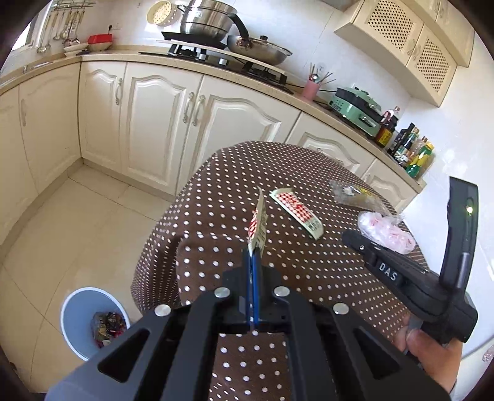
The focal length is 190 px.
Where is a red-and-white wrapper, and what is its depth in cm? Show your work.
Location: (285, 196)
Edges: (277, 189), (323, 233)
Size in the image = sqrt((323 - 277)**2 + (233 - 189)**2) = 64 px
Real size ~ 8.5 cm
Depth = focal length * real size / size in the image = 190 * 8.5 / 64 = 25.2 cm
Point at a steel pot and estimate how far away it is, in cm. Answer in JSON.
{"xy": [263, 50], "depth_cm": 64.3}
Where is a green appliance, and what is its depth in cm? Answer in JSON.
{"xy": [354, 103], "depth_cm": 70.8}
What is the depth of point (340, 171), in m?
0.434
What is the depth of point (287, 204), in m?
0.240
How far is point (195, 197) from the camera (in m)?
0.199
